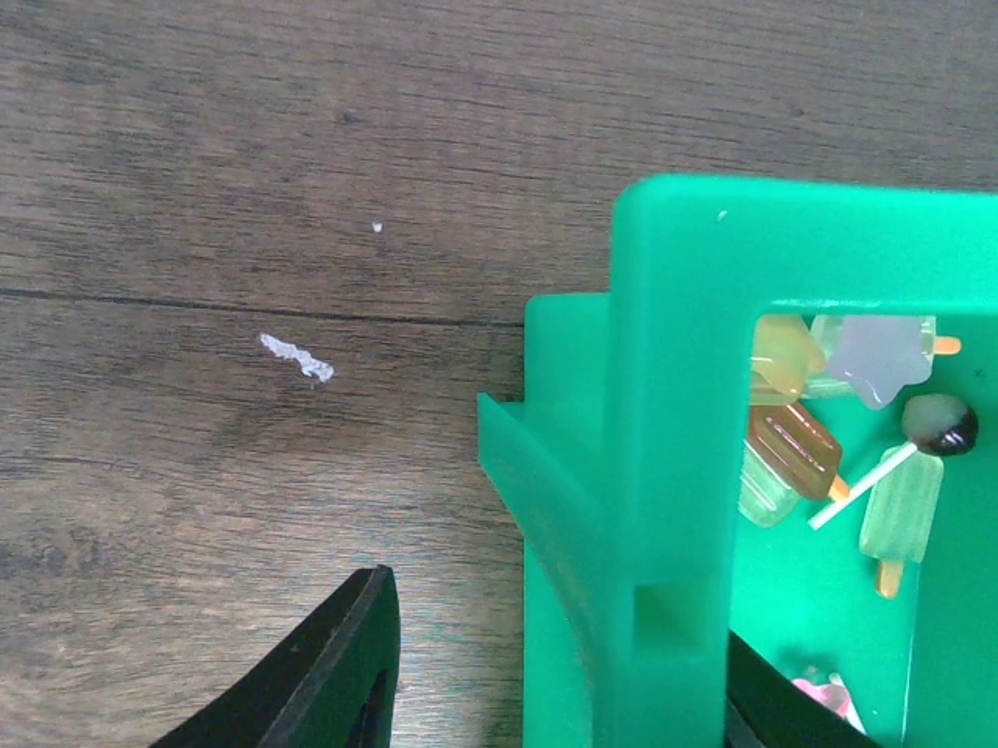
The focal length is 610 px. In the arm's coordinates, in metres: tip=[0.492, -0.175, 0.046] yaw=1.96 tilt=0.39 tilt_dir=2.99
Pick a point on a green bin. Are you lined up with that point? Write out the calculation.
Green bin: pixel (615, 463)
Going straight down, the gripper lands at: (475, 529)
Gap right in the image ~ 0.001 m
Gap up in the image ~ 0.032 m
Image right, in the arm's axes = (cos(yaw), sin(yaw)) = (cos(1.96), sin(1.96)) = (-0.379, 0.925)
Image up, in the arm's axes = (-sin(yaw), cos(yaw)) = (-0.925, -0.379)
Move = gap right * image right + gap up * image up = 0.001 * (-0.379, 0.925) + 0.032 * (-0.925, -0.379) = (-0.030, -0.011) m
Goal = tip + move = (0.492, -0.175) + (-0.030, -0.011) = (0.462, -0.186) m
Distance to move = sqrt((-0.030)**2 + (-0.011)**2) = 0.032 m
Lined up (within 0.02 m)? 0.032 >= 0.02, so no
